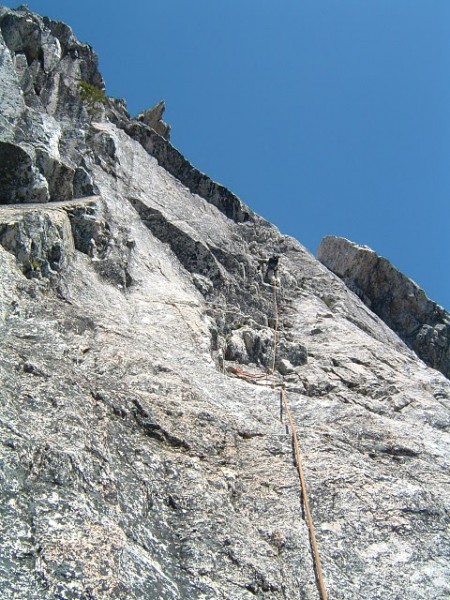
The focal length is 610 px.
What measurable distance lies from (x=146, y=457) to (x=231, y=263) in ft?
46.2

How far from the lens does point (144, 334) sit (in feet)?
47.8

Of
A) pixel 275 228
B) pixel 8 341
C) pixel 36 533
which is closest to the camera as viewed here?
pixel 36 533

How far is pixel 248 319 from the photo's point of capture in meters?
20.6

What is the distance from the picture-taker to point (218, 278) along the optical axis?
71.8ft

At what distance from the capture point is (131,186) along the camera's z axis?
24.1 m

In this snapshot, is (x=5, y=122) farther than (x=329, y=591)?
Yes

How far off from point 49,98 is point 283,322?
52.3 feet

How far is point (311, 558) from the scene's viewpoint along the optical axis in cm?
966

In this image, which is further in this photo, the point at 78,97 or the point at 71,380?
the point at 78,97

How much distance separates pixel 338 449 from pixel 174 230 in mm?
12127

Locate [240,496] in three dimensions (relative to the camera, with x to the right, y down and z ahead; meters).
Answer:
(0.27, 3.36, 10.45)

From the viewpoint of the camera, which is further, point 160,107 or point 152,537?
point 160,107

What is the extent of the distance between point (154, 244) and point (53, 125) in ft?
16.7

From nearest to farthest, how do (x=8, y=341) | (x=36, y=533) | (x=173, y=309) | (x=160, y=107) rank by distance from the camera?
(x=36, y=533)
(x=8, y=341)
(x=173, y=309)
(x=160, y=107)

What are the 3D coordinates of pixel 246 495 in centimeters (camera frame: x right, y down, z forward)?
(37, 337, 1053)

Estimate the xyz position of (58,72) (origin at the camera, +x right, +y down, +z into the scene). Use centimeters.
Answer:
(-857, -1171, 3142)

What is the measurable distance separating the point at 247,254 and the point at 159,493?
16.6 meters

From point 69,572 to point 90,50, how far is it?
35.7m

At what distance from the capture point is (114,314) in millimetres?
14820

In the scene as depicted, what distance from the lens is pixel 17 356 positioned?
34.8ft

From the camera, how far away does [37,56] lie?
30.6 metres

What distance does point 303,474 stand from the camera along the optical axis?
37.1 ft
